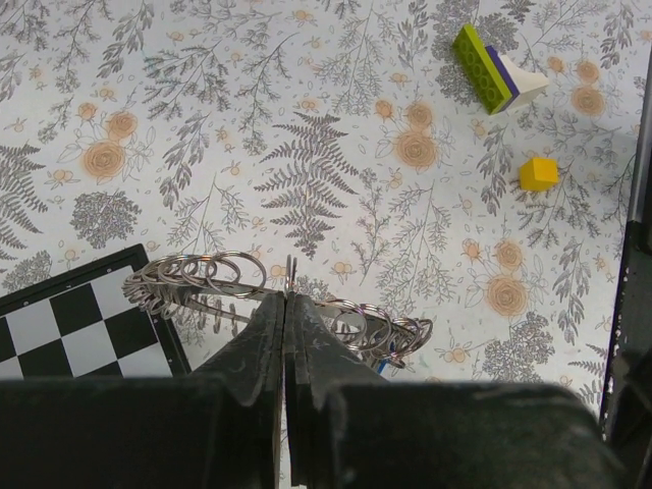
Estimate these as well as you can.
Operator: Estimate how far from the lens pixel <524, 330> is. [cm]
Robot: 42.6 centimetres
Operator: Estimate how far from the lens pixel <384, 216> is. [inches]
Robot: 17.3 inches
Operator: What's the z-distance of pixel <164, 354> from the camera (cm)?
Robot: 35.1 centimetres
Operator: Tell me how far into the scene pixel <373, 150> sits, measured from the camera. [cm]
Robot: 45.8 centimetres
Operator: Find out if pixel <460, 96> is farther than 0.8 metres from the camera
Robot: No
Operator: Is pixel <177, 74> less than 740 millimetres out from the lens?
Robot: Yes
